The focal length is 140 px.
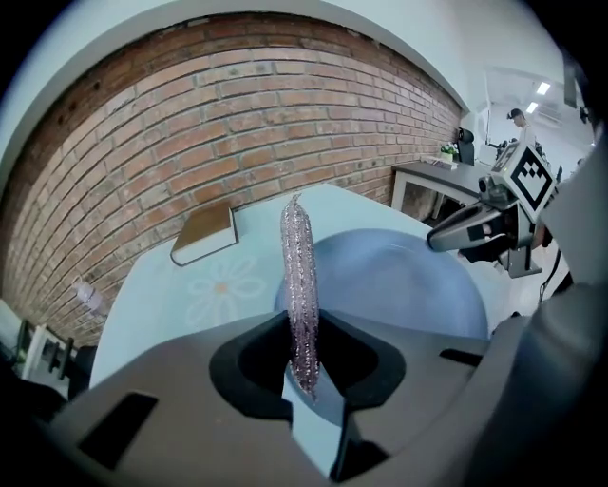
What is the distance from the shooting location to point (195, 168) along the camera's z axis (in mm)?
368

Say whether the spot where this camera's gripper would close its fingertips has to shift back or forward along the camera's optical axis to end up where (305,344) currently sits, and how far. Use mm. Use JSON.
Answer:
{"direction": "back", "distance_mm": 28}

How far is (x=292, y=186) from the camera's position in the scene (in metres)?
0.552

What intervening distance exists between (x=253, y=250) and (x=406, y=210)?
4.209 ft

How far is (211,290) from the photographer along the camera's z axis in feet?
0.729

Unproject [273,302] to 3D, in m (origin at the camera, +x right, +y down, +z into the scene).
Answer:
(-0.042, 0.089, 0.192)

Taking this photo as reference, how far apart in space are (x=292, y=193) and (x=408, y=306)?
502 millimetres

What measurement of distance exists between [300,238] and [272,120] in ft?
1.692

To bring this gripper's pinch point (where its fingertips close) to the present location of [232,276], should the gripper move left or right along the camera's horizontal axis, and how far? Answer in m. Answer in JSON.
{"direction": "left", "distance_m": 0.137}

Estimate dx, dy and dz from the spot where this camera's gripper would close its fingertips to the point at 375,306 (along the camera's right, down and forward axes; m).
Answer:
(0.086, 0.031, 0.052)

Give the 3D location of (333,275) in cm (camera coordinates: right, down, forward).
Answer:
(4.6, 5.1, 20.4)

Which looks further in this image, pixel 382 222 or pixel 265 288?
pixel 382 222

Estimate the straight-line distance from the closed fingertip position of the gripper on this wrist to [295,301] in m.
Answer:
0.032

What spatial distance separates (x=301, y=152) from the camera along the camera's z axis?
19.65 inches

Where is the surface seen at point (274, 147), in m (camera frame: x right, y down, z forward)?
(-0.100, -0.326, 0.449)

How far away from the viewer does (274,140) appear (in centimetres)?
43.5

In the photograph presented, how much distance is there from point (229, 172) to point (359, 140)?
1.937 feet

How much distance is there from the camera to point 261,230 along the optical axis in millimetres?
355

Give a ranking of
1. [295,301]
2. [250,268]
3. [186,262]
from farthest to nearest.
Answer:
[186,262] → [250,268] → [295,301]

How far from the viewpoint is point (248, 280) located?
0.762 ft

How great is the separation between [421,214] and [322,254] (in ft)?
5.499

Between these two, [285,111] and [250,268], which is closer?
[250,268]

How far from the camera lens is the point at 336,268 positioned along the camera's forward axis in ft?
0.689

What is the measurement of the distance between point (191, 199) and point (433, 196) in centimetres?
212.9

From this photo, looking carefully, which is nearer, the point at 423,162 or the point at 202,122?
the point at 202,122

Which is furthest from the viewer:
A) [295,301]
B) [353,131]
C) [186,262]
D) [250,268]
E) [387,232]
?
[353,131]

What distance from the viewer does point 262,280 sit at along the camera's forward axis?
0.229 metres
